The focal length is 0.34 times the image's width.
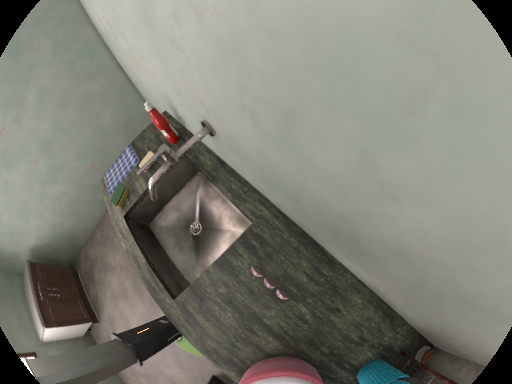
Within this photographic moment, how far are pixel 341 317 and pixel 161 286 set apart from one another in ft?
1.910

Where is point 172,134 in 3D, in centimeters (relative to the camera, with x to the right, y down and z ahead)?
(-33.3, -22.9, 61.5)

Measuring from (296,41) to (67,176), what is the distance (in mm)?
1994

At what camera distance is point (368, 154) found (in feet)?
0.383

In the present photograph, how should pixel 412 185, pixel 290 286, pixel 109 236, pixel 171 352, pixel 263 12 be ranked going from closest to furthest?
1. pixel 263 12
2. pixel 412 185
3. pixel 290 286
4. pixel 171 352
5. pixel 109 236

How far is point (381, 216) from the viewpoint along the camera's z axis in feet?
0.510

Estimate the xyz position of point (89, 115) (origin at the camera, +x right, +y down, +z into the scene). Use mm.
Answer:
(-1378, -633, 866)

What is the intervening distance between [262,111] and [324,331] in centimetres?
57.2

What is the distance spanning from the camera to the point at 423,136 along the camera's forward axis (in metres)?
0.065

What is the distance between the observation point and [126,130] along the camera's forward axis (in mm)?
1271

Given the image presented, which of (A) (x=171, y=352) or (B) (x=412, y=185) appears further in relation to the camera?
(A) (x=171, y=352)

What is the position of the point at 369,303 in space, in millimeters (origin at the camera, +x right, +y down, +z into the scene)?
(349, 343, 378)

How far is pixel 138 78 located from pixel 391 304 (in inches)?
57.47

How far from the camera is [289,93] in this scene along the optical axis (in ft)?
0.437

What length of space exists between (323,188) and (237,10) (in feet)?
0.722

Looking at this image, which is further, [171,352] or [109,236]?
[109,236]

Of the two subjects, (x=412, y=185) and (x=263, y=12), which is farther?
(x=412, y=185)

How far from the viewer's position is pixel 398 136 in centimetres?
8.2

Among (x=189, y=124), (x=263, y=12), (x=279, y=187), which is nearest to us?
(x=263, y=12)

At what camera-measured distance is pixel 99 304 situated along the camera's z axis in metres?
1.158

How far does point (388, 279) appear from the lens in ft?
0.806

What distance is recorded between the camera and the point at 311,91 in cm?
11.4

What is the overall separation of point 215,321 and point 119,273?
163.4 centimetres
